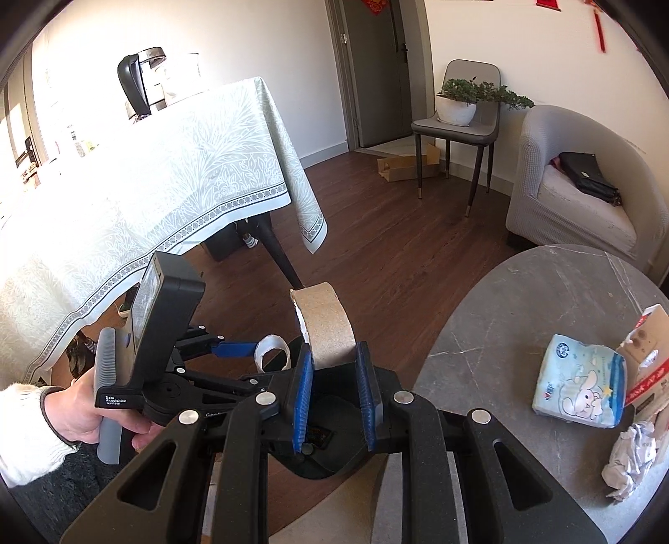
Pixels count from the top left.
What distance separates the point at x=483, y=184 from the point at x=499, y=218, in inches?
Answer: 16.2
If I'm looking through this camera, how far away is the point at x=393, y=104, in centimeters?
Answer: 206.1
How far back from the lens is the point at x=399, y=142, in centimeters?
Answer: 219.8
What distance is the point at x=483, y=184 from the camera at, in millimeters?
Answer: 1389
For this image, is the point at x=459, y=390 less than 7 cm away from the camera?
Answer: no
